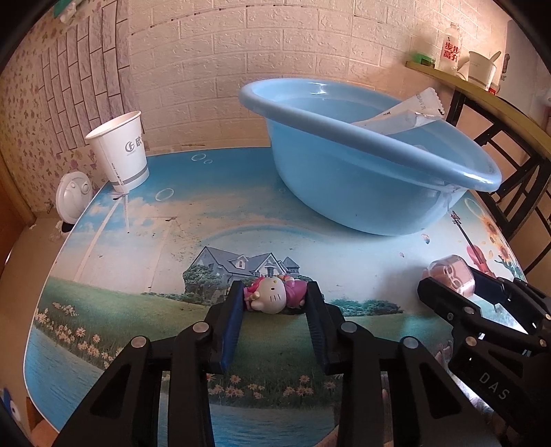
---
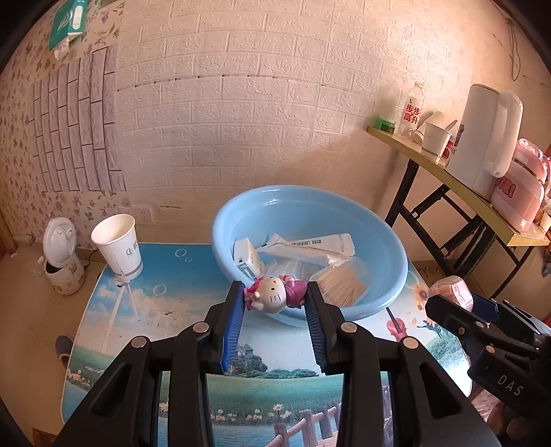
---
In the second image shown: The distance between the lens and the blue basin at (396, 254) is 251 mm.
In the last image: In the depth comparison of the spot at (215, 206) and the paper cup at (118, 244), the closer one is the paper cup at (118, 244).
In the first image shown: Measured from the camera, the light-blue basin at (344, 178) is 122 mm away.
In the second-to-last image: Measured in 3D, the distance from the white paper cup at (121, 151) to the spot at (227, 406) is 247 mm.
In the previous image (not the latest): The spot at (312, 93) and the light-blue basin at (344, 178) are 189 mm apart.
